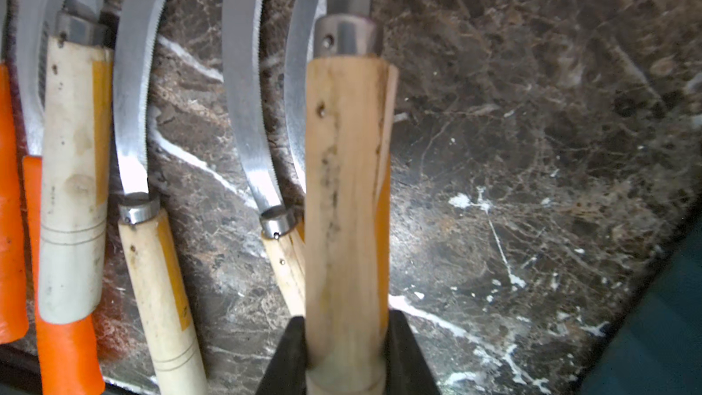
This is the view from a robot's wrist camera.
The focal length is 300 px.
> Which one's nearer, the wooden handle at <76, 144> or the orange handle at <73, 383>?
The wooden handle is closest.
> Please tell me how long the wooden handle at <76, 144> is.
It comes to about 4.9 inches.
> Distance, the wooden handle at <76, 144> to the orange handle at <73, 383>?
The distance is about 5.8 inches.
